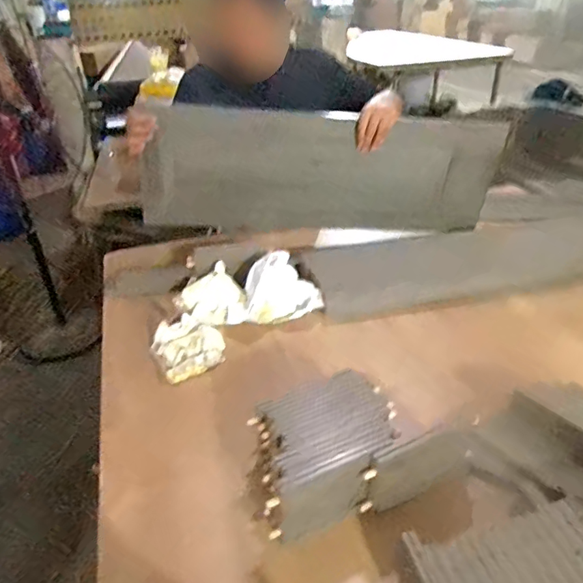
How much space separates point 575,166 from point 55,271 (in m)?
2.540

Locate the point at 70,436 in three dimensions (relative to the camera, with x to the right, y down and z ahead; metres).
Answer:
(-0.846, 0.553, 1.851)

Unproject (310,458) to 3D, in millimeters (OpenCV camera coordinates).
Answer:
(22, 197, 574)

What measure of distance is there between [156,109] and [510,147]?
2.142 metres

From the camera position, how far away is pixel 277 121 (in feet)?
4.242

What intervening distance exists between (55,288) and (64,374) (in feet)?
1.749

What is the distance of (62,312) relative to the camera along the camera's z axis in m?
2.411

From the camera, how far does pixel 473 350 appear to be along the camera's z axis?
3.185 ft

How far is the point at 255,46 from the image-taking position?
3.944 feet

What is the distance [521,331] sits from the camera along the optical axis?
0.976 meters

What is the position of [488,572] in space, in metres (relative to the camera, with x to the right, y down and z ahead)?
(0.211, 0.300, 0.526)

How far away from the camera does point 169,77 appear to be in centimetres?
244.0

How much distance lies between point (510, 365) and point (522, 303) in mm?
143

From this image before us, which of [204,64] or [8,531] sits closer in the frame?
[204,64]

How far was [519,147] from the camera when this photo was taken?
2.555 metres

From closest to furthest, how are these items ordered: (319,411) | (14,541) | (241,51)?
1. (319,411)
2. (241,51)
3. (14,541)

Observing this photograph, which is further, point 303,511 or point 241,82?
point 241,82

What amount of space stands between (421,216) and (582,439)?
2.439ft

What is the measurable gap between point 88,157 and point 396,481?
2.392 metres

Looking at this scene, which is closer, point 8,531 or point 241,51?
point 241,51

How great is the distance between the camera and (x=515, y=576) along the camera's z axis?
20.55 inches

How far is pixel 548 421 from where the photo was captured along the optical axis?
2.273 feet

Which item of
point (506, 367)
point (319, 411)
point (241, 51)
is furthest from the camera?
point (241, 51)
